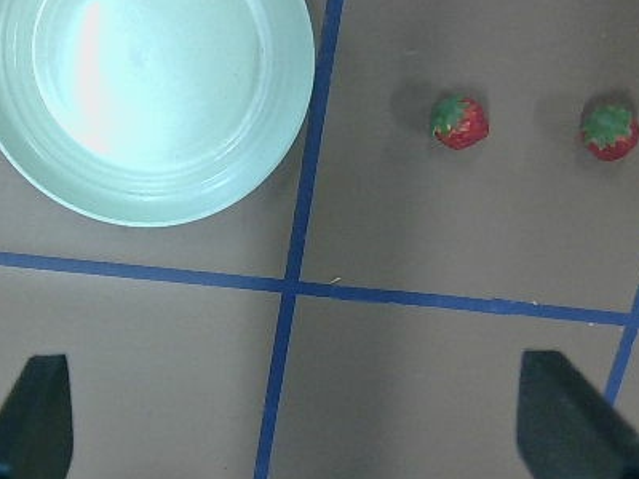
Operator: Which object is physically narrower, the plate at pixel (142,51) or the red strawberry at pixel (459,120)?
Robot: the red strawberry
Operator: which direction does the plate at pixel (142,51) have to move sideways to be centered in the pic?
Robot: right
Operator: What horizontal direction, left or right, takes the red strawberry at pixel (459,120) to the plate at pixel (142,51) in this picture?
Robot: left
